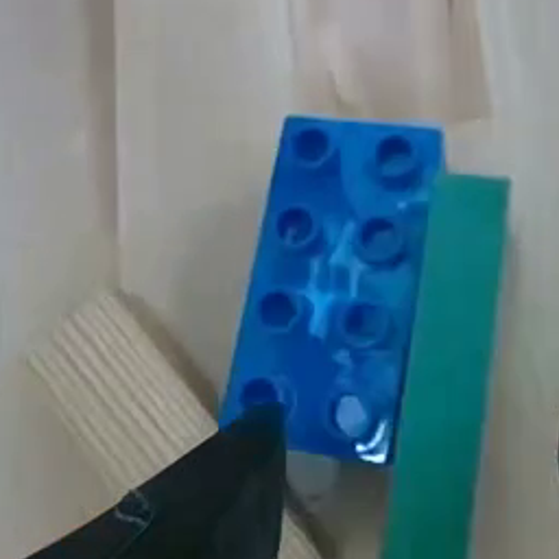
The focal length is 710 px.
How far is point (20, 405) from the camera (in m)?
0.150
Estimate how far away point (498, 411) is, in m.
0.137
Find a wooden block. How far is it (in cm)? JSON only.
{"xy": [129, 409], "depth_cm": 13.6}
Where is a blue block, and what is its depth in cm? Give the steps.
Location: (339, 256)
Edges: (301, 451), (367, 123)
Apparent size = √((367 - 301)² + (451 - 123)²) = 335 px
True size ≈ 5.8 cm
Depth = focal length · true size / apparent size = 710 · 5.8 / 335 = 12.3 cm
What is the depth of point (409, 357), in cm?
11.7
